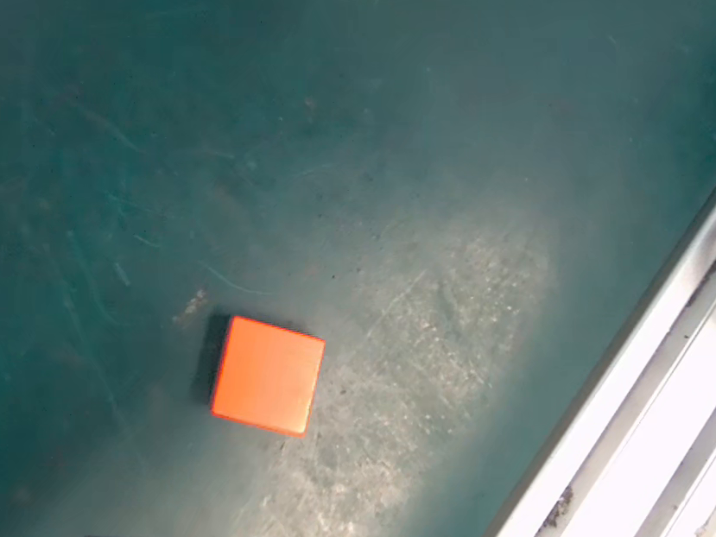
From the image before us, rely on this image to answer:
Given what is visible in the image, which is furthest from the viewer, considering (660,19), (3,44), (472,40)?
(660,19)

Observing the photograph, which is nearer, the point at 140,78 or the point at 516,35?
the point at 140,78

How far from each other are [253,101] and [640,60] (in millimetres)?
148

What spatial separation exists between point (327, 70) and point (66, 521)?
165 mm

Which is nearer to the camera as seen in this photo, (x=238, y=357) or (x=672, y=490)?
(x=238, y=357)

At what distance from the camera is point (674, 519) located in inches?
9.23

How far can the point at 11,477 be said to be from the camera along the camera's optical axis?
0.552ft

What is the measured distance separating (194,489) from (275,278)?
0.069 m

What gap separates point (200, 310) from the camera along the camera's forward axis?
0.616 feet

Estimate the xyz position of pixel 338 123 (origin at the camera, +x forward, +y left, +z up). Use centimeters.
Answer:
(20.5, 0.9, 4.7)

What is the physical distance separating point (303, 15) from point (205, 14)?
1.38 inches

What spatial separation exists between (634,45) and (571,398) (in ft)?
0.411

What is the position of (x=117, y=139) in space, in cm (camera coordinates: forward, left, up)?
(18.2, 8.2, 4.0)

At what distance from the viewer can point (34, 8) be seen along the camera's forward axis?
17.5 cm

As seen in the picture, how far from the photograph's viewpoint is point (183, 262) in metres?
0.187

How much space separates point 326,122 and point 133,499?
13.4cm

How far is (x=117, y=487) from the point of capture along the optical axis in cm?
17.8

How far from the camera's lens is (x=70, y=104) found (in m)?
0.178

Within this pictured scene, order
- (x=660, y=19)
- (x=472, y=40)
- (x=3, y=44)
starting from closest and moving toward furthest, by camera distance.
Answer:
(x=3, y=44) → (x=472, y=40) → (x=660, y=19)

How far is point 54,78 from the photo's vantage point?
0.579 feet

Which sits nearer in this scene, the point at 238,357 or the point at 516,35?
the point at 238,357

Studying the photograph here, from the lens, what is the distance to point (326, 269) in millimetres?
201

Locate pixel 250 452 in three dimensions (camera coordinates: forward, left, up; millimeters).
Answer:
(191, 37, -57)
